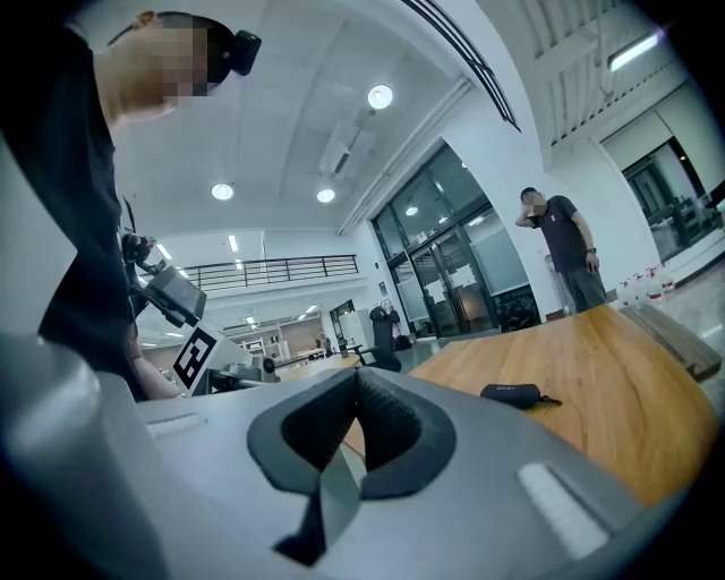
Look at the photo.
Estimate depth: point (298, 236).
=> ~209.3 inches
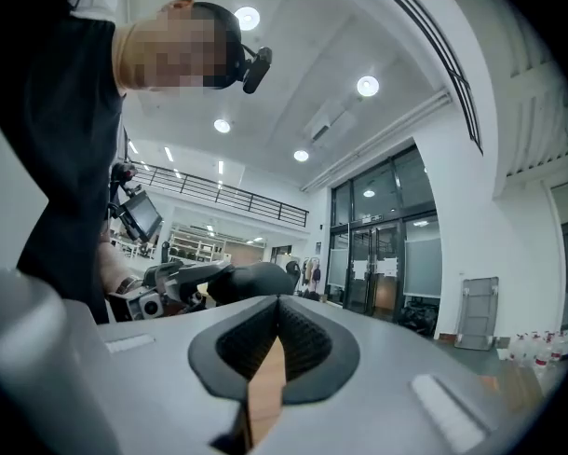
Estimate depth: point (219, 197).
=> ~182.2 inches
